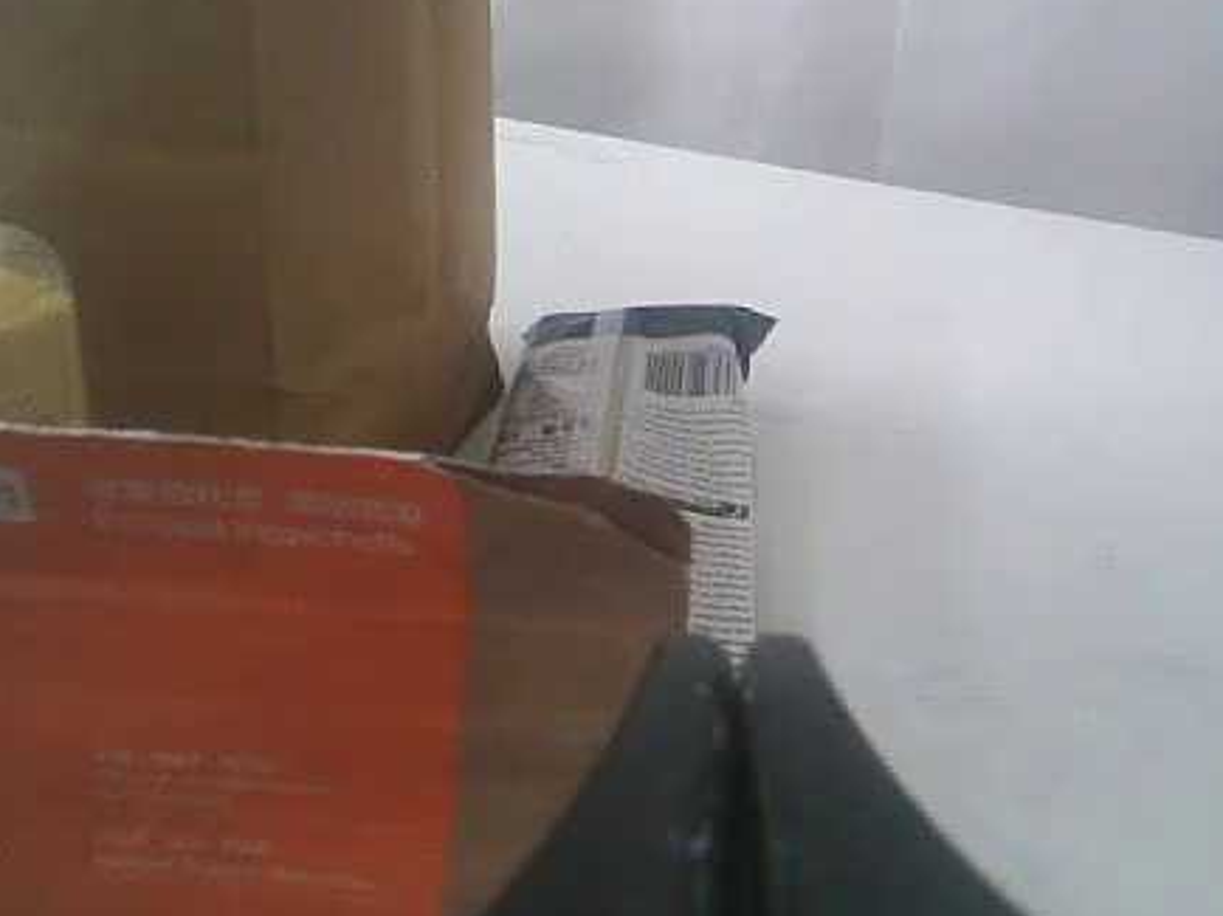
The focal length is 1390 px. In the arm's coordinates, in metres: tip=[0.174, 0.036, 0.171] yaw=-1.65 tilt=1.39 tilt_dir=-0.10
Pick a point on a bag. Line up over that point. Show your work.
Bag: at (159, 4)
Going straight down, the gripper lands: below the image
Offset right in the image ≈ -0.120 m
Offset up in the image ≈ 0.223 m
Image right, in the arm's axes = (cos(yaw), sin(yaw)) = (cos(-1.65), sin(-1.65)) = (-0.079, -0.997)
Image up, in the arm's axes = (-sin(yaw), cos(yaw)) = (0.997, -0.079)
Move = offset right * image right + offset up * image up = -0.120 * (-0.079, -0.997) + 0.223 * (0.997, -0.079) = (0.232, 0.102) m
New position = tip + move = (0.174, 0.036) + (0.232, 0.102) = (0.406, 0.138) m
Distance to move = sqrt(0.232^2 + 0.102^2) = 0.253 m
Lined up before the move (within 0.02 m)? 0.253 >= 0.02, so no
